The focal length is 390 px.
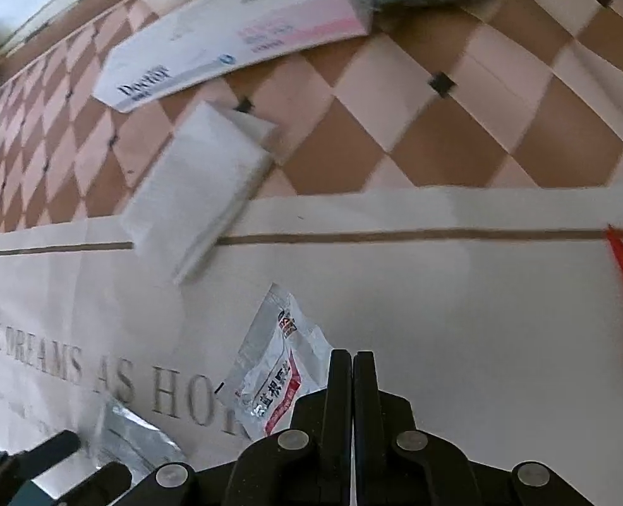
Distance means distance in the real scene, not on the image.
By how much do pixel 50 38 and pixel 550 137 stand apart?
56.9 centimetres

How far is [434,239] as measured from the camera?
16.1cm

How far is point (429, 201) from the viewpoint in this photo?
0.165 meters

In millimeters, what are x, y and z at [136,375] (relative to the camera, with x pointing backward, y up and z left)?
(-210, -72, 106)

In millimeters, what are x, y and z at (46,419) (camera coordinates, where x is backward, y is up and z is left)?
(-244, -132, 220)

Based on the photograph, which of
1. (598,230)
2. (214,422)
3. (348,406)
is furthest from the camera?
(214,422)

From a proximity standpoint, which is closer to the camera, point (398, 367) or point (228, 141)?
point (398, 367)

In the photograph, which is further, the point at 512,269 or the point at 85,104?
the point at 85,104

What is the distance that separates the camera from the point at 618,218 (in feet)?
0.426

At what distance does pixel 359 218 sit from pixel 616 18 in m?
0.191

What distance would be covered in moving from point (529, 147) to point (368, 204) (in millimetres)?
79

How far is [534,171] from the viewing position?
5.85 inches

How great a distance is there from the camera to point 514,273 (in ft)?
0.476

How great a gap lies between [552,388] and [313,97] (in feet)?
0.596

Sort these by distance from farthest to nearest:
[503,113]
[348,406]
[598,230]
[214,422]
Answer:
1. [214,422]
2. [503,113]
3. [598,230]
4. [348,406]

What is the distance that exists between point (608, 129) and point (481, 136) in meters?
0.064

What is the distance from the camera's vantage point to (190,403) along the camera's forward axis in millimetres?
192

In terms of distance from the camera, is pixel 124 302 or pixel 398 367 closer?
pixel 398 367

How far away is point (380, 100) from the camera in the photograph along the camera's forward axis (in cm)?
18.3

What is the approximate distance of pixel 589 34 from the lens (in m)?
0.146

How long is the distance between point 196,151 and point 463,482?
0.677 ft

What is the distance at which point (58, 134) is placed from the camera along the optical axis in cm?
30.6

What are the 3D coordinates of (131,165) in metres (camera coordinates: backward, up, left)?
(-0.245, 0.059, 0.124)
